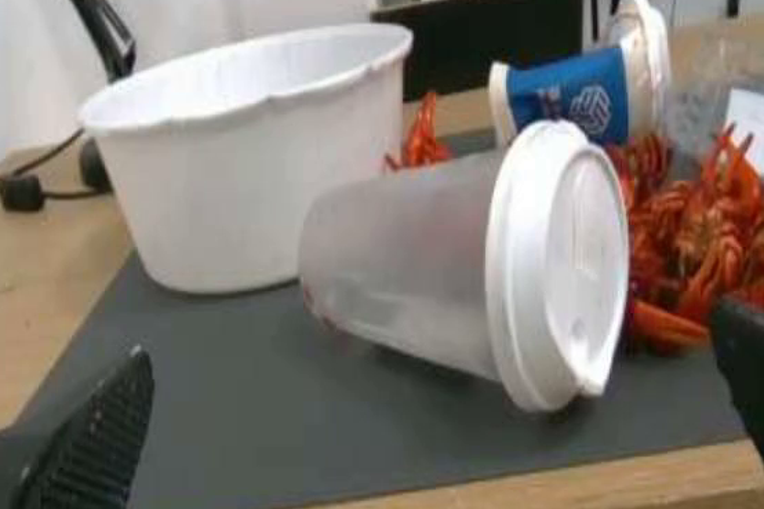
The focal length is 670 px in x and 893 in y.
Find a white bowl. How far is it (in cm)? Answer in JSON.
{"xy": [225, 140], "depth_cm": 37.2}
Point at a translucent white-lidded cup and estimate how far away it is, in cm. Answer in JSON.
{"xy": [477, 264], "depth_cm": 25.1}
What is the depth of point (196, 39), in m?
0.811
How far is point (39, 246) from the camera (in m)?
0.559
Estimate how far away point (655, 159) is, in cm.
40.4
